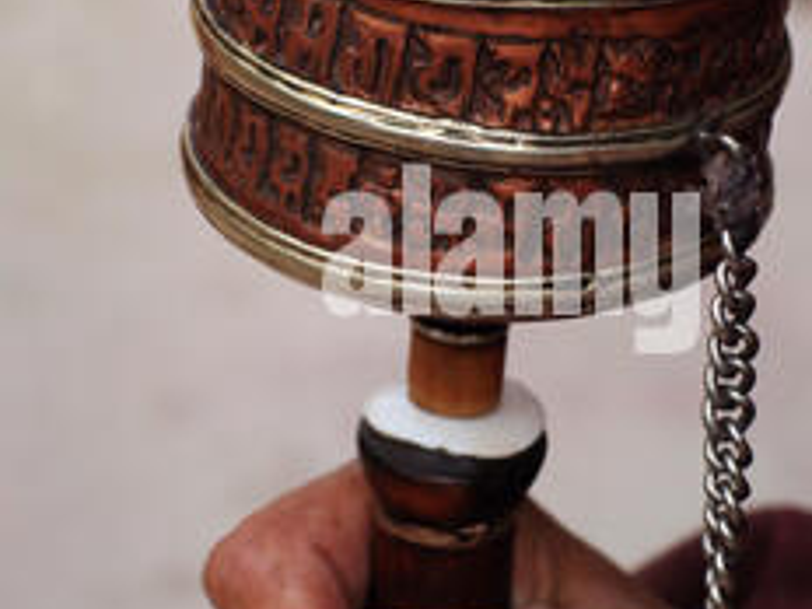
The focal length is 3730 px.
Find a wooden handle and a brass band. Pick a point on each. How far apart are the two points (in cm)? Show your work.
Wooden handle: pixel (439, 561), depth ≈ 68.3 cm
Brass band: pixel (453, 134), depth ≈ 59.8 cm
Difference in the image plane ≈ 7.5 cm
Depth difference = 68.3 - 59.8 = 8.5 cm
Straight-line distance = √(difference in the image plane² + depth difference²) = √(7.5² + 8.5²) = 11.3 cm
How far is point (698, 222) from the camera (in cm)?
62.2
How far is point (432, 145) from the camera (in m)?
0.598
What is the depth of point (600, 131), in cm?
60.3
